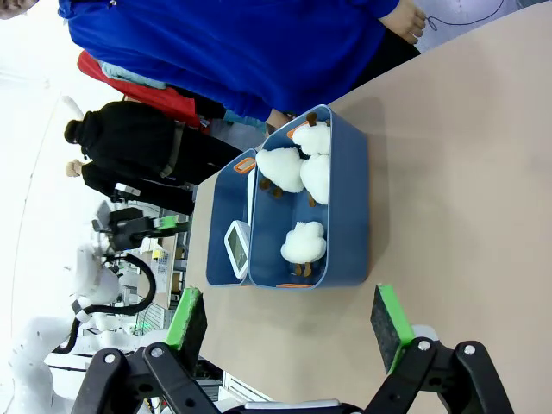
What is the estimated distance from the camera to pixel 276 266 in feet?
1.859

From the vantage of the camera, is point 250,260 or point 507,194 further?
point 250,260

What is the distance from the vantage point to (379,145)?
47.0cm

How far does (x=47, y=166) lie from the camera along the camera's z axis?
293.0 centimetres

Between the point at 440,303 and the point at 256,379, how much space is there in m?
0.440

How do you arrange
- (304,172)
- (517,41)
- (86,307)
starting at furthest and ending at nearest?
(86,307)
(304,172)
(517,41)

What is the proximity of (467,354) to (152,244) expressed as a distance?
2.330m

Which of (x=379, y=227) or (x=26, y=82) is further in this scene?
(x=26, y=82)

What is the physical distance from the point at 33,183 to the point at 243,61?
11.576 feet

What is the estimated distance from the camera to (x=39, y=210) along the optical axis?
2.837 metres

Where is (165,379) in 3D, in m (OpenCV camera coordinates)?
(-0.033, 0.050, 0.080)

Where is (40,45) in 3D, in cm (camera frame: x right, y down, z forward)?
(-281.5, -199.7, 254.0)

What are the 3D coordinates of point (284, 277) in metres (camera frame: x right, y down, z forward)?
(0.014, 0.119, 0.571)

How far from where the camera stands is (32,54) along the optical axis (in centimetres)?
256.0

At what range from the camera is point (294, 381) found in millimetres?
513

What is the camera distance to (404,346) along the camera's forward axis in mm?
95

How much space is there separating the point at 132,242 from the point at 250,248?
284 mm

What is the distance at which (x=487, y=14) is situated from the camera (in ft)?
3.240

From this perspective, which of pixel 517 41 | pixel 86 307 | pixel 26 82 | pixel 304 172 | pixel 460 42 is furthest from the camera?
pixel 26 82

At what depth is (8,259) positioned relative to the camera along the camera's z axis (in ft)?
8.389

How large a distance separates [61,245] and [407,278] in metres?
3.685

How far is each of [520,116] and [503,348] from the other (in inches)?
10.51
